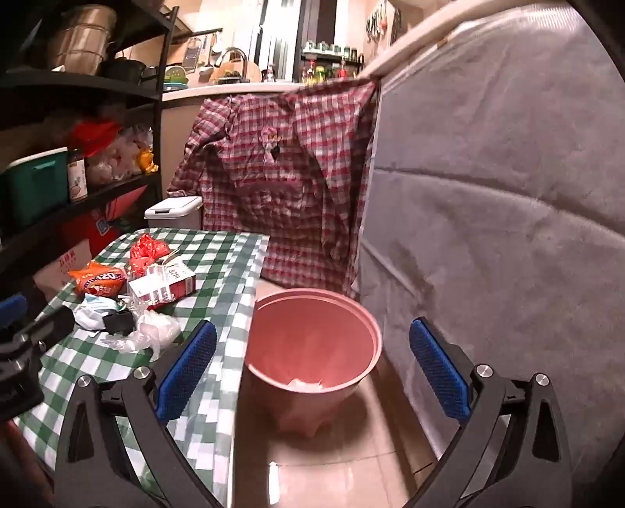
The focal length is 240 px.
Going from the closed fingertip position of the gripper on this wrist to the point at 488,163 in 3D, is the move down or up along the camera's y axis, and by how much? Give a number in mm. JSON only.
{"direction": "up", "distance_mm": 138}

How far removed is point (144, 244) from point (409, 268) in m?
0.517

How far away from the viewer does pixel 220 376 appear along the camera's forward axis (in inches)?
9.81

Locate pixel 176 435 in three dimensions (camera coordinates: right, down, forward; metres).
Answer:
(-0.140, 0.185, 0.165)

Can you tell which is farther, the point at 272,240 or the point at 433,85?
the point at 272,240

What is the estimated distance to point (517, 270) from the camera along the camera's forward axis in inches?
6.36

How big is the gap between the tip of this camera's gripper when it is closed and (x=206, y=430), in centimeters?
18.6

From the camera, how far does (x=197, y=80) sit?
1153 mm

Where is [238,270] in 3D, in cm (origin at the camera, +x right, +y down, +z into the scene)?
(-15.2, 2.9, 47.8)

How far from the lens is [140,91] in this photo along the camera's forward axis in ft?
1.833

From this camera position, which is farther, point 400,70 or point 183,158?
point 183,158

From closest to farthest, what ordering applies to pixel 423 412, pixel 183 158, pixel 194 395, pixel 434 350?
pixel 434 350
pixel 194 395
pixel 423 412
pixel 183 158

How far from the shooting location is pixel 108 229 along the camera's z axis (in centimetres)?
63.2

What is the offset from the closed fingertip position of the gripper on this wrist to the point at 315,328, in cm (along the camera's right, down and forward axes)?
(0.5, 12.2, 38.6)

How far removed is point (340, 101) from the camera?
59.0cm

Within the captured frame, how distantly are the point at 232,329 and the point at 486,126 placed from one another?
1.392 ft

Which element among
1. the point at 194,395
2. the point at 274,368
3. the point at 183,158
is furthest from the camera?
the point at 183,158

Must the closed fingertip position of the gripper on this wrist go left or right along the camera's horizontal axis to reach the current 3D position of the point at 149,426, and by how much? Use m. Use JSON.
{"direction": "left", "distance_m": 0.047}

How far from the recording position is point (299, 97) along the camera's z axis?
669 millimetres

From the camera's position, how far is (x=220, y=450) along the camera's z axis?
0.530ft

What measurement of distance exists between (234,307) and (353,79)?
67.1cm

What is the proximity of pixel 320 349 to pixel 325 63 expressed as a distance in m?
1.555

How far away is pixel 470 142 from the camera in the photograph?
217 mm

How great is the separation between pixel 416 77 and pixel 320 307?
1.635ft

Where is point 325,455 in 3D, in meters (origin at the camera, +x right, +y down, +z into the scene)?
(0.029, 0.435, 0.389)

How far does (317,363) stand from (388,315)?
8.68 inches
